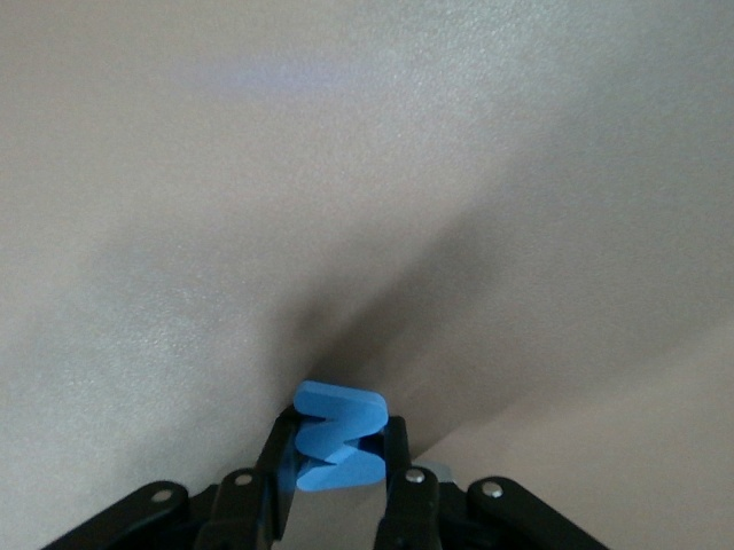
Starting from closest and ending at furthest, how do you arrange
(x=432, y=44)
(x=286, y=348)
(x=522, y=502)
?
(x=522, y=502) → (x=432, y=44) → (x=286, y=348)

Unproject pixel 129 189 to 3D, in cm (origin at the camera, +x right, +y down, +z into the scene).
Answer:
(-7.7, -2.8, 14.0)

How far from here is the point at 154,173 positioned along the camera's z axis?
0.139 m

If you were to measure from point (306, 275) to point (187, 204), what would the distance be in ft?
0.145

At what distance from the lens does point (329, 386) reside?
0.150m

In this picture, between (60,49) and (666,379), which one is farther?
(666,379)

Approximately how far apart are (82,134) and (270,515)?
4.96 inches

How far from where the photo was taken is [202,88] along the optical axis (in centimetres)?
13.4

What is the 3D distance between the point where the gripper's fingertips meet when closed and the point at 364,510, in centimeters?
2.9

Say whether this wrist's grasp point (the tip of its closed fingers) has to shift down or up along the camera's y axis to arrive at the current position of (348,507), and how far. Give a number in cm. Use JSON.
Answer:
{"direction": "down", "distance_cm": 2.6}

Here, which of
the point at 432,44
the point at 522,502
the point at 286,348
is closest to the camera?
the point at 522,502

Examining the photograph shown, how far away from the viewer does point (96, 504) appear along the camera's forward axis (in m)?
0.165

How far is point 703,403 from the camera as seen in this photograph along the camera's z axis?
155 mm

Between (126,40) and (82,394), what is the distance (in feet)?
0.389

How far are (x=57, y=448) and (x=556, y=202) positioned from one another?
0.637 feet

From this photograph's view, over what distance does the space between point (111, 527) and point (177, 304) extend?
0.229ft

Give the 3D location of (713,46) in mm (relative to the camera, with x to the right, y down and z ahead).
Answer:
(102, -68, 131)

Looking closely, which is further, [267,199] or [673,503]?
[673,503]

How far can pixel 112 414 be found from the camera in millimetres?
157

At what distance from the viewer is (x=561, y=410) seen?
0.511 feet

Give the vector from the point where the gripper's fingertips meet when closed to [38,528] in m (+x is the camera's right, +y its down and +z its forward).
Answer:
(-0.115, 0.036, 0.003)

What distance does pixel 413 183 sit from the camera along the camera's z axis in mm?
140

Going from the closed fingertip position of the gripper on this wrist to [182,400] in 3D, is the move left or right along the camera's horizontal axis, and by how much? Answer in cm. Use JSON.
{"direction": "left", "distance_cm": 5.5}

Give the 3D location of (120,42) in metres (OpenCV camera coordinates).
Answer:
(-0.074, -0.070, 0.131)

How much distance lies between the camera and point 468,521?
0.105 meters

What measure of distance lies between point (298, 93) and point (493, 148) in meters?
0.062

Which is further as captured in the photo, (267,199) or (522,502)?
(267,199)
